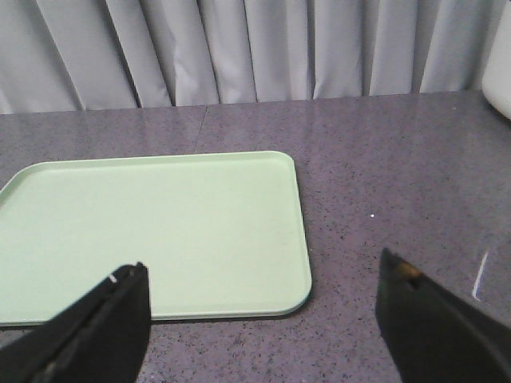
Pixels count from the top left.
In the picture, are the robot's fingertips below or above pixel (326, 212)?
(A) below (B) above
A
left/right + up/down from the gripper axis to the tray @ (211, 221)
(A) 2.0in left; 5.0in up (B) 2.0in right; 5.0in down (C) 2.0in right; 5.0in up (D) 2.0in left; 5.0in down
D
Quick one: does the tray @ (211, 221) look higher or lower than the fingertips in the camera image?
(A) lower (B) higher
B
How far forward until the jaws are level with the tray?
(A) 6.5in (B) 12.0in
B
